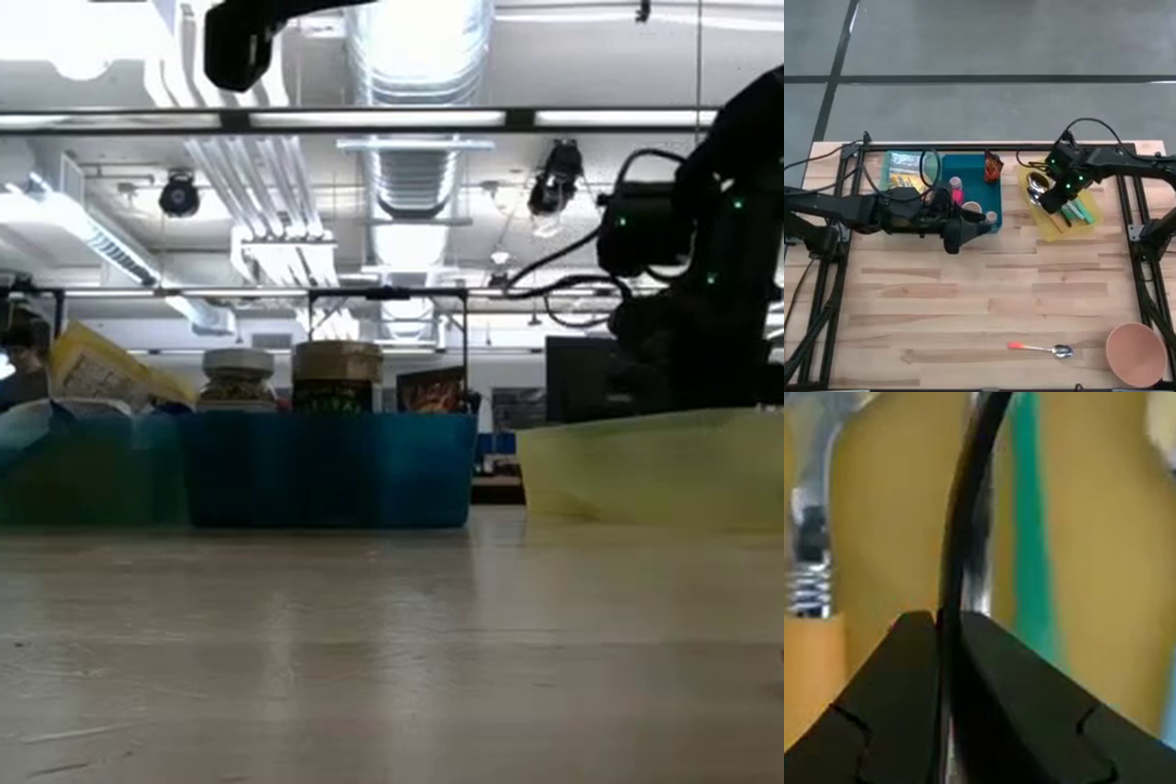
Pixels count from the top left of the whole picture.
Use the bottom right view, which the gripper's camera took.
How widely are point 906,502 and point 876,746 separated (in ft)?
0.265

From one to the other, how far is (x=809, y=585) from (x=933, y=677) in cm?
5.9

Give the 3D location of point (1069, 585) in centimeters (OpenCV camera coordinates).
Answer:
(1.7, -0.1, 14.4)

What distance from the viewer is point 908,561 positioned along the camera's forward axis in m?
0.146

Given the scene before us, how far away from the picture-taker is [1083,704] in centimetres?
8.1

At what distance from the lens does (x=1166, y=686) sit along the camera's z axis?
0.147m

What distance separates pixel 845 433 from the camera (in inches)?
5.50

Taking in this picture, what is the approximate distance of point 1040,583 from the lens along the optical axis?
5.53 inches

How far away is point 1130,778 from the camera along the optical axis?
0.066 meters

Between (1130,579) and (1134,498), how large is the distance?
0.60 inches

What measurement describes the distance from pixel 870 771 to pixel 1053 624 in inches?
3.31

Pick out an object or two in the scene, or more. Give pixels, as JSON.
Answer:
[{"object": "thin dark-handled utensil", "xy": [993, 397]}]

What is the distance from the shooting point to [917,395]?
0.137 meters

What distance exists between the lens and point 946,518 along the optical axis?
0.450 ft

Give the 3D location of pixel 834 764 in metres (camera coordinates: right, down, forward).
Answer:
(-0.013, 0.016, 0.065)
